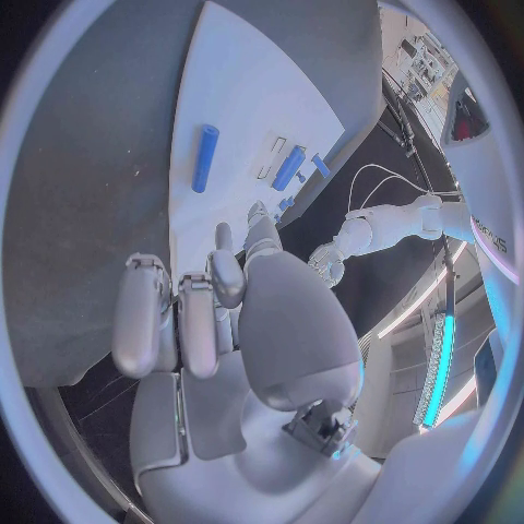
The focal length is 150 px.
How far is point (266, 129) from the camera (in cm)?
14.0
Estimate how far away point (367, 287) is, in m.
0.760
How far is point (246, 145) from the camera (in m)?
0.142
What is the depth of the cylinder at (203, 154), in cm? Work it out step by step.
Actual size ≈ 4.9 cm
Edges: (195, 191), (211, 126)
Apparent size = √((211 − 195)² + (191 − 126)²) = 67 px
Distance from the camera = focal length × actual size ÷ apparent size = 150 × 4.9 ÷ 67 = 11.0 cm
